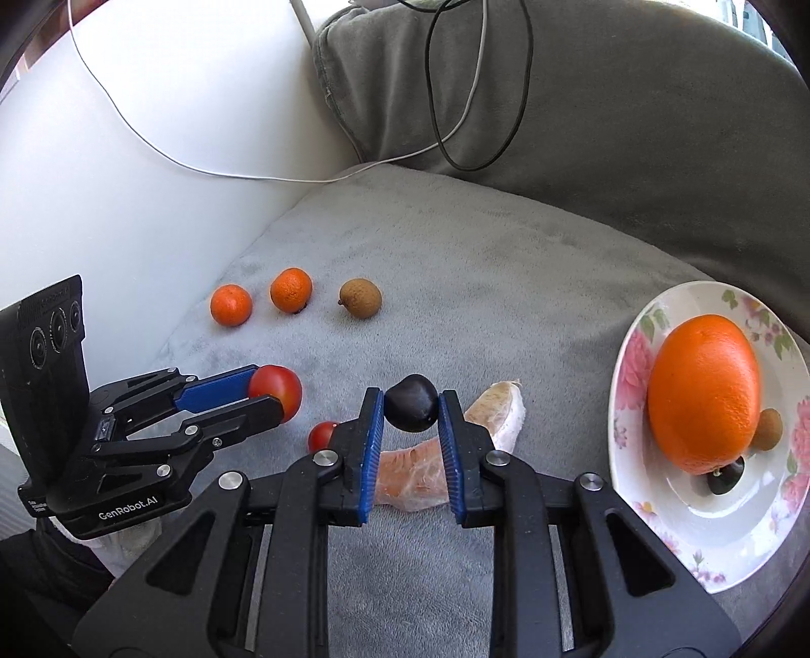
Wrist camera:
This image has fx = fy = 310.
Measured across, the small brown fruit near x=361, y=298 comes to 3.1 cm.
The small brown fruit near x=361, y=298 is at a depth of 21.1 cm.
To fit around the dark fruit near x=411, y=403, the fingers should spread 2.3 cm.
